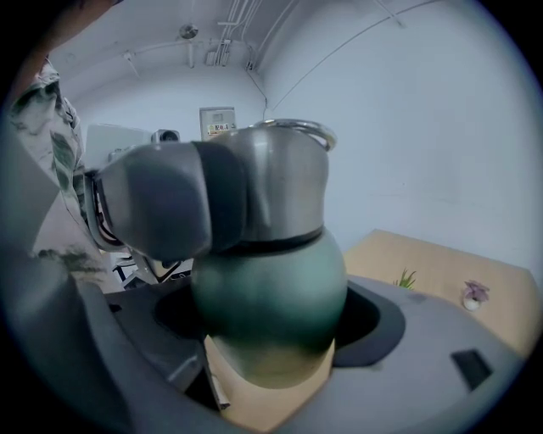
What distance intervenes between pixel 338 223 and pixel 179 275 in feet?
7.344

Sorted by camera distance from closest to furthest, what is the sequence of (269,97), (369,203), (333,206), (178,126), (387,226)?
(387,226) → (369,203) → (333,206) → (178,126) → (269,97)

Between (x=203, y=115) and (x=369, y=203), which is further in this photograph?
(x=203, y=115)

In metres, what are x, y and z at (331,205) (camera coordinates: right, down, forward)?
(0.523, -0.084, 1.089)

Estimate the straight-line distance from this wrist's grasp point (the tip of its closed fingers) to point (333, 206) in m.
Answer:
1.106

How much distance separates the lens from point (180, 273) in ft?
5.229

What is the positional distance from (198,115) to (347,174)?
1.850 m

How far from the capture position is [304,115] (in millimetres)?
1058

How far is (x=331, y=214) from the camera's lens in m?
1.110

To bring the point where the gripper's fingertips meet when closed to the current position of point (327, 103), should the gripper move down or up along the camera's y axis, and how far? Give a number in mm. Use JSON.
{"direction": "up", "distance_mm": 956}

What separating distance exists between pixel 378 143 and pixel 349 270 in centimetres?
76.7

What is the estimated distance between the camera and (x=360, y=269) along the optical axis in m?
0.428

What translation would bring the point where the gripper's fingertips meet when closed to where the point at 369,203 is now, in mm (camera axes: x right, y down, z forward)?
(675, -130, 659)

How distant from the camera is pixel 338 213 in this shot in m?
1.036

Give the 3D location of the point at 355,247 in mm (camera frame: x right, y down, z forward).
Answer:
(430, 167, 588)

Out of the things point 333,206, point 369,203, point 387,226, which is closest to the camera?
point 387,226

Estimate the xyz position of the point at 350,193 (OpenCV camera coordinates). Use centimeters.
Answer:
(59.4, -16.2, 88.6)

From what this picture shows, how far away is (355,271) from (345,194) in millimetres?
682

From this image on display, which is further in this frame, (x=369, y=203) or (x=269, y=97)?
(x=269, y=97)

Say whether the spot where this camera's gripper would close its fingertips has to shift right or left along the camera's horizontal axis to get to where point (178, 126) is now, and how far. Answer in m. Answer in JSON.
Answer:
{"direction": "left", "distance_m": 1.173}

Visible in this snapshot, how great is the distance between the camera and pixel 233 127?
4.933 feet

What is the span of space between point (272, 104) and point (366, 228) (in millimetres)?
1849

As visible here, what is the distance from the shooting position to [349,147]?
78.6 centimetres

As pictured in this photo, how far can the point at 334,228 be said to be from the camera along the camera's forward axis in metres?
1.104

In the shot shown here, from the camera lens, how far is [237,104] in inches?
56.51

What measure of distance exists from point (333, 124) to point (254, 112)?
1.273 m

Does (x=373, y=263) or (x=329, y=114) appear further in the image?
(x=329, y=114)
